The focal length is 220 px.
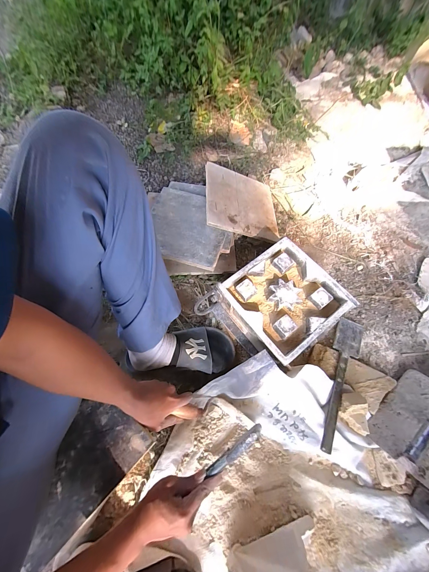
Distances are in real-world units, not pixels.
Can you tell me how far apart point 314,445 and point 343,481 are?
0.10m

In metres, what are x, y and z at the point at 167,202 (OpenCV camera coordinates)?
(-0.149, -0.265, 0.712)

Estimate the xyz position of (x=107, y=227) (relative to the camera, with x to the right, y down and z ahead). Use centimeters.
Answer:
(-15.5, -8.6, 32.5)

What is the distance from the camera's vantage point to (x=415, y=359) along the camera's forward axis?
1.909 feet

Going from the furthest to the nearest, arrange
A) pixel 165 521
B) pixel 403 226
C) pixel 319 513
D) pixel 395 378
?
pixel 403 226, pixel 395 378, pixel 319 513, pixel 165 521

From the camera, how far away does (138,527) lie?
347 mm

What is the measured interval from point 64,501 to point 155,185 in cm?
85.6

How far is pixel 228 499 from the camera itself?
46.6cm

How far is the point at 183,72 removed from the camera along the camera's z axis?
89.4 cm

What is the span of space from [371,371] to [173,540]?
0.56 metres

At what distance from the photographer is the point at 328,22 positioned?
1.26 meters

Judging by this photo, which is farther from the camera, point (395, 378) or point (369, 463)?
point (395, 378)

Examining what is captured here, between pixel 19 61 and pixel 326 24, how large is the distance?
1.58 m

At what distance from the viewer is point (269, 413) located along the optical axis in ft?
1.74

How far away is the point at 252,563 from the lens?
0.40 metres

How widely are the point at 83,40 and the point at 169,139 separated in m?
0.56

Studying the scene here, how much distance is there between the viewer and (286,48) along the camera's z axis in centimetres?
102.8

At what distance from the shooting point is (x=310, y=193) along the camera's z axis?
0.82 m

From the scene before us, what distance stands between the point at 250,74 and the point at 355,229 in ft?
2.43

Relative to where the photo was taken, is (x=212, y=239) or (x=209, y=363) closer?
(x=209, y=363)

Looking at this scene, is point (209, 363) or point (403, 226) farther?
point (403, 226)

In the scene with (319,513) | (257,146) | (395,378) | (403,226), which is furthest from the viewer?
(257,146)

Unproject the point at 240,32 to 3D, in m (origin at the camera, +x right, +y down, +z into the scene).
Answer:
(0.112, -1.107, 0.978)
